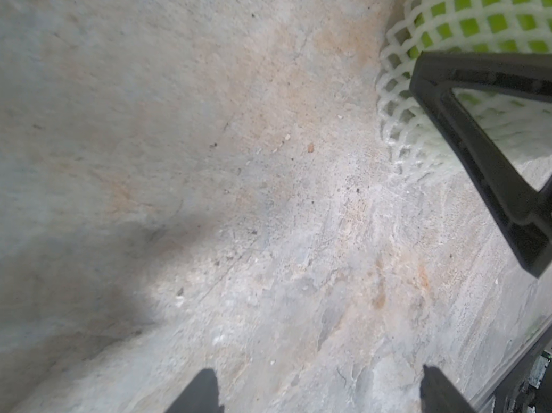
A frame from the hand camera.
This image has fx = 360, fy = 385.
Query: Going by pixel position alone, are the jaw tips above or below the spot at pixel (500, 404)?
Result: above
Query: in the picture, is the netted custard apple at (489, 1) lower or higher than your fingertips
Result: higher
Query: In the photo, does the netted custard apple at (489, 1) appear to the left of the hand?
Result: no
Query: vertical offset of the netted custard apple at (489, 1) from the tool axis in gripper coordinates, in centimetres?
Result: 8.3 up
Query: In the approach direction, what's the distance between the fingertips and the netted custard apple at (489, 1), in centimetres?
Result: 8.6
